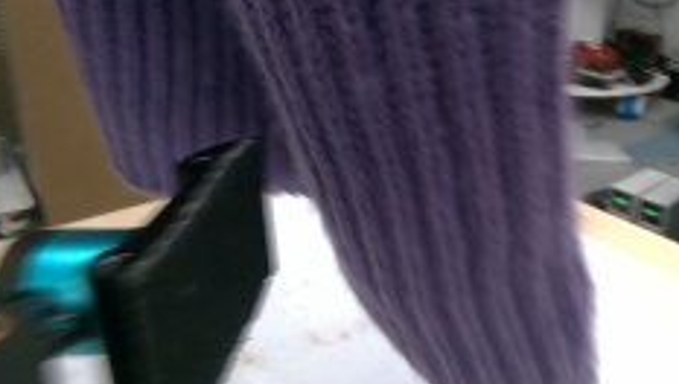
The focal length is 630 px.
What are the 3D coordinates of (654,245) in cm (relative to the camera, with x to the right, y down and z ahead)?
(24.7, 4.3, 47.0)

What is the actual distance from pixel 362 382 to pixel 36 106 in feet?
5.074

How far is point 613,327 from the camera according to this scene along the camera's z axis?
36.5 centimetres

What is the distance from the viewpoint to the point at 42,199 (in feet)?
5.779

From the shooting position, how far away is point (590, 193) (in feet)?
6.275

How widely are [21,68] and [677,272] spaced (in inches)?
62.58

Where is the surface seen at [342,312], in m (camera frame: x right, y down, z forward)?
(0.003, 0.074, 0.397)

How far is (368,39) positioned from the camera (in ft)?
0.270

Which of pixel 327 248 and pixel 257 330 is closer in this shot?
pixel 257 330

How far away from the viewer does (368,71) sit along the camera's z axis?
3.32 inches

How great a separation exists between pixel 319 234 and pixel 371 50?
413 mm

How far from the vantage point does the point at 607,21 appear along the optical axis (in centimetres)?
320.5

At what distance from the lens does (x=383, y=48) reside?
82 mm

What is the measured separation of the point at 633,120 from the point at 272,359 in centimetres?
270.4

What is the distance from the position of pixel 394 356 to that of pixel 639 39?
308.6cm

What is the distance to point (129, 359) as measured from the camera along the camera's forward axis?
6.9 cm

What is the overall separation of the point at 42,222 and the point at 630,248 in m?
1.725

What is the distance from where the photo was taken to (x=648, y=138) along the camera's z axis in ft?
8.055

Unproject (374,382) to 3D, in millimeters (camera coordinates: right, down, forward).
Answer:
(20, 100, 340)
